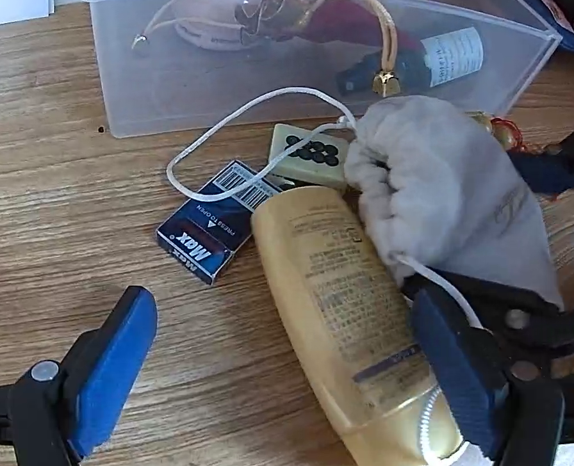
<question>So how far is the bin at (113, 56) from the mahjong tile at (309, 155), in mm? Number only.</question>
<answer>85</answer>
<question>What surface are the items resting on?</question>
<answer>They are resting on a brown surface with a wood grain.</answer>
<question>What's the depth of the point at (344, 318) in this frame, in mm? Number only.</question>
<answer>114</answer>
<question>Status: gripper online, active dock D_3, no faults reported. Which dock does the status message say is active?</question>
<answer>The active dock is D_3.</answer>
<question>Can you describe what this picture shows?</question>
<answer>Blue-padded gripper fingers reach around a long yellowish object with printed text, near a small dark blue box, a grey drawstring pouch and a clear plastic bin holding several items.</answer>
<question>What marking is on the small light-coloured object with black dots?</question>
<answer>Two rows of black dots</answer>
